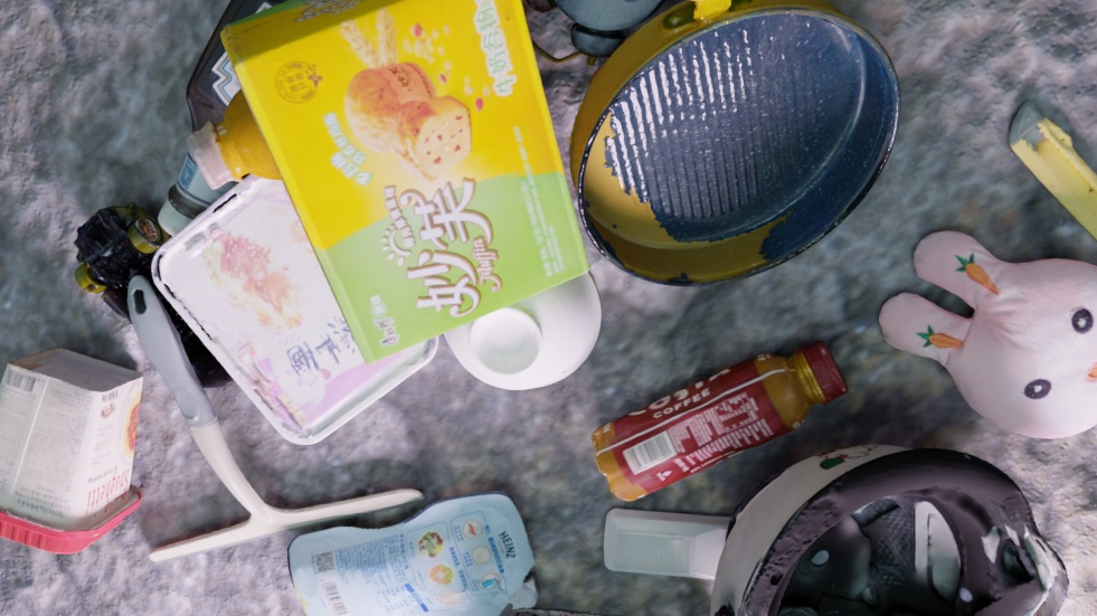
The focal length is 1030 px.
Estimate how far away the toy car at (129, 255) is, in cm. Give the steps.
Endpoints: (125, 205), (206, 387)
Real size ≈ 14.7 cm
Size in the image = √((206 - 125)² + (387 - 205)²) = 199 px
Distance = focal length · real size / size in the image = 1030 · 14.7 / 199 = 76.1 cm
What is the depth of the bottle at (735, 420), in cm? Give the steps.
Endpoints: (599, 470), (837, 365)
Real size ≈ 18.1 cm
Size in the image = √((837 - 599)² + (470 - 365)²) = 260 px
Distance = focal length · real size / size in the image = 1030 · 18.1 / 260 = 71.7 cm
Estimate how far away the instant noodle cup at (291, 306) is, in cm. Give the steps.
Endpoints: (206, 209), (373, 404)
Real size ≈ 18.1 cm
Size in the image = √((373 - 206)² + (404 - 209)²) = 257 px
Distance = focal length · real size / size in the image = 1030 · 18.1 / 257 = 72.5 cm
